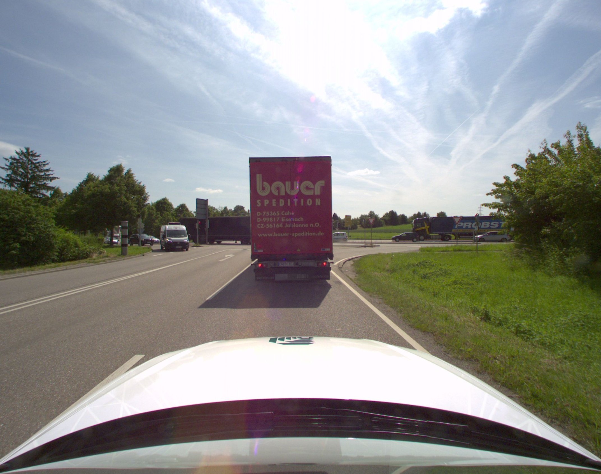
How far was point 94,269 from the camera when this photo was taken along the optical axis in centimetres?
1189

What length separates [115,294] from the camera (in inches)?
269

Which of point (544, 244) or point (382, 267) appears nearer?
point (544, 244)

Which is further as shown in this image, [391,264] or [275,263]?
[391,264]

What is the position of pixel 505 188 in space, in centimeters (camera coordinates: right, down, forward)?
(907, -215, 1260)

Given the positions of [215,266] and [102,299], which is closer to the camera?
[102,299]

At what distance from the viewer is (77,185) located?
1297 inches

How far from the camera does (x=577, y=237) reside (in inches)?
366

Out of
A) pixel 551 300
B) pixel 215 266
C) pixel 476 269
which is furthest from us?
pixel 215 266

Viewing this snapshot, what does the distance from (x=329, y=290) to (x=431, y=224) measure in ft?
146

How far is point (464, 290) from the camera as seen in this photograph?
8.63 metres

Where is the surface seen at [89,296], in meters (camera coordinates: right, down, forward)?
(-5.43, 1.50, 6.72)

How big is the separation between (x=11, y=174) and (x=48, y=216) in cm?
4929

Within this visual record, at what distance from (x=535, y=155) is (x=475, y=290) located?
863cm

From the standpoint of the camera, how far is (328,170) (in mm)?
8473

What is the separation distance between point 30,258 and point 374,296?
64.3 ft

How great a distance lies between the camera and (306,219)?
8.61 metres

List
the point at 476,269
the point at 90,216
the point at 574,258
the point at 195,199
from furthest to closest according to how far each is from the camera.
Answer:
the point at 195,199 > the point at 90,216 > the point at 476,269 > the point at 574,258

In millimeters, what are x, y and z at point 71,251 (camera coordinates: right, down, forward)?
(-15981, 984, 18114)

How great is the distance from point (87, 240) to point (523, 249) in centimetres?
2750

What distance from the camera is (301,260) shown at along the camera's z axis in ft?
35.1

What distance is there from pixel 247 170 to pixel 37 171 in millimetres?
63714

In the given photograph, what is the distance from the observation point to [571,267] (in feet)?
30.4
